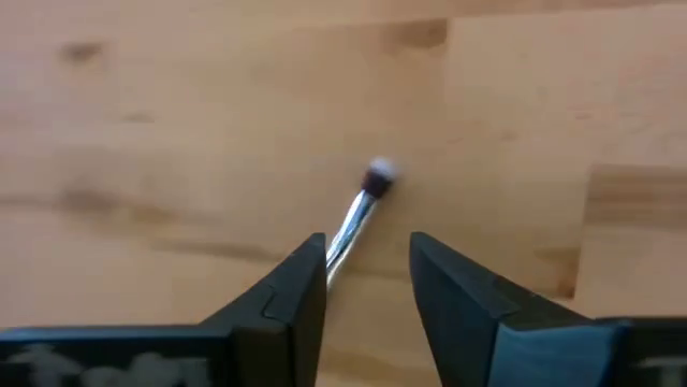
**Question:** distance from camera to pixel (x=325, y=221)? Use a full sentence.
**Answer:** From the look of it, pixel (x=325, y=221) is 0.137m from the camera.

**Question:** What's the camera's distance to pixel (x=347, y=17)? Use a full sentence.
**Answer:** Measured from the camera, pixel (x=347, y=17) is 0.123m away.

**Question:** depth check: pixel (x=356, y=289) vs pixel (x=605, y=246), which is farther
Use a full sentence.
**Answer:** Of pixel (x=356, y=289) and pixel (x=605, y=246), the one with the larger depth is pixel (x=356, y=289).

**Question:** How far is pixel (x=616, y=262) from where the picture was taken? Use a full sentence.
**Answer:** From where the picture was taken, pixel (x=616, y=262) is about 0.109m away.

